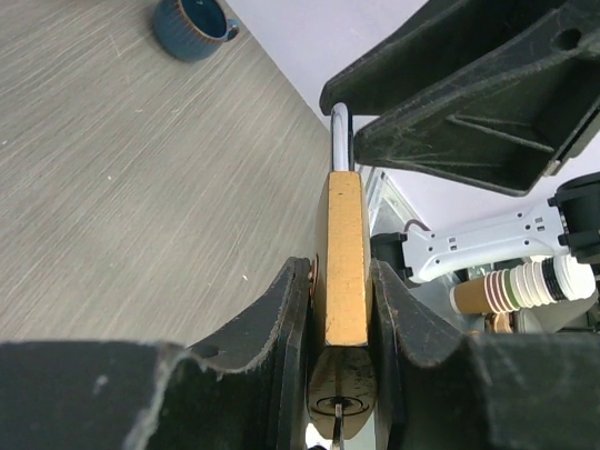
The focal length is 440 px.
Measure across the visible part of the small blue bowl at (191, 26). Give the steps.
True size ≈ 9.5 cm
Edges: (165, 49), (216, 0)
Apparent size = √((216 - 165)² + (49 - 0)²) = 71 px
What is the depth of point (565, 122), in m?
0.17
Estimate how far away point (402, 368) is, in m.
0.07
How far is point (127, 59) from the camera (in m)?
0.51
